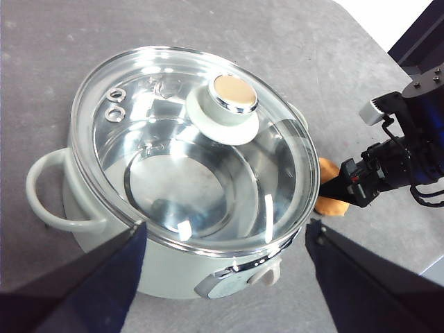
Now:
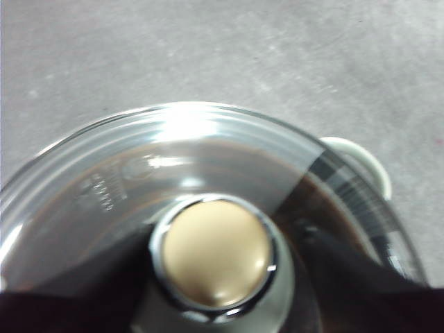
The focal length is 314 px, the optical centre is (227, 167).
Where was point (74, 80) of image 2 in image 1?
[102, 37]
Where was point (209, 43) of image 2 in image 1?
[204, 42]
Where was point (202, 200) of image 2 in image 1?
[229, 78]
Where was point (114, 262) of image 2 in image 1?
on the gripper
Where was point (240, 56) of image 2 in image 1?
[225, 57]
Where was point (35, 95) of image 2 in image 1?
[72, 39]
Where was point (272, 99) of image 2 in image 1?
hidden
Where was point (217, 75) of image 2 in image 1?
hidden
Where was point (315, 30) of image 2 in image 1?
[278, 56]
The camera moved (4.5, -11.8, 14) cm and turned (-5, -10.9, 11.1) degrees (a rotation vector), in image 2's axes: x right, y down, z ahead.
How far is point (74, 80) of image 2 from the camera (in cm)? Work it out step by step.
In image 1: (102, 37)
Lens distortion: small
With the camera's turn undone = (102, 37) rotated by (5, 10.9, -11.1) degrees = (139, 34)
Parallax in x = 139 - 74 = 65 px
Pixels from centre = 139 - 227 = -88 px
Depth = (focal length * move right - pixels from centre * move ahead) / parallax = (314 * 4.5 - (-88) * 14) / 65 = (1413 - (-1232)) / 65 = 2645 / 65 = 40.7 cm
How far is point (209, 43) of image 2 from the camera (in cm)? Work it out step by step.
In image 1: (204, 42)
Lens distortion: small
With the camera's turn undone = (204, 42) rotated by (5, 10.9, -11.1) degrees = (237, 11)
Parallax in y = 11 - 43 = -32 px
Pixels from centre = 11 - 167 = -156 px
Depth = (focal length * move down - pixels from centre * move ahead) / parallax = (314 * (-11.8) - (-156) * 14) / (-32) = (-3705.2 - (-2184)) / (-32) = -1521.2 / (-32) = 47.5 cm
